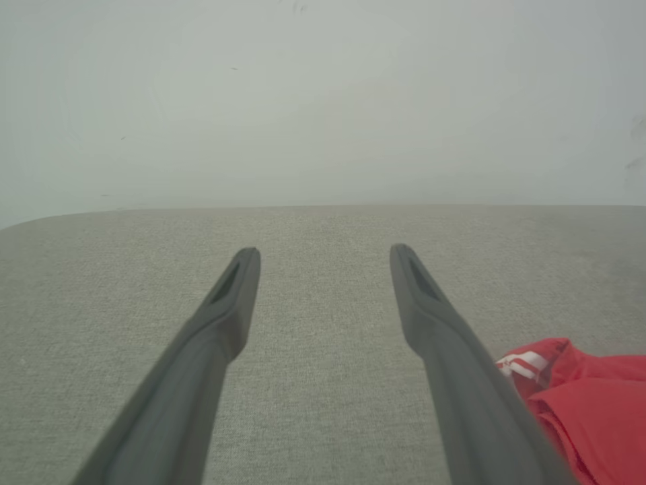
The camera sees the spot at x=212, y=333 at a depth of 3.0 in.
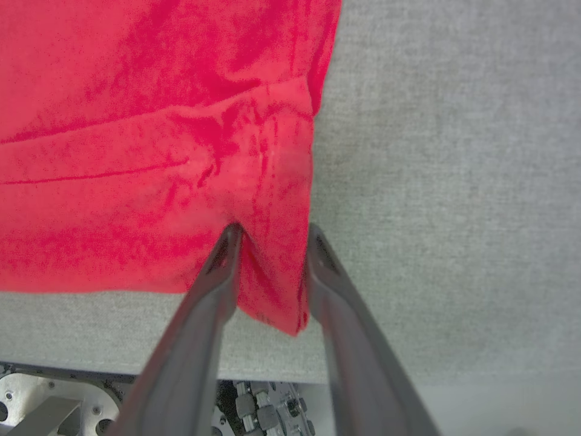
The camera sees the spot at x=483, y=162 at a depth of 4.9 in.
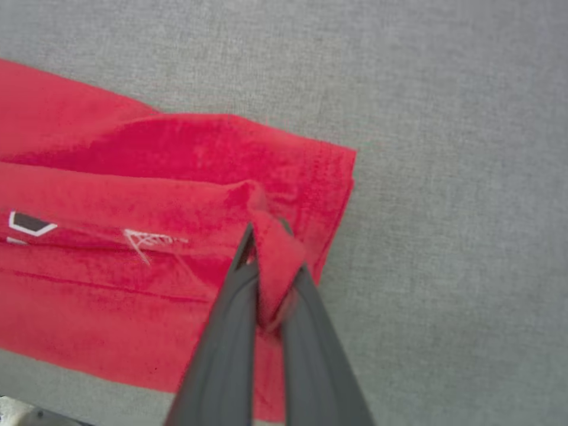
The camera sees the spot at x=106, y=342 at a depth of 5.4 in.
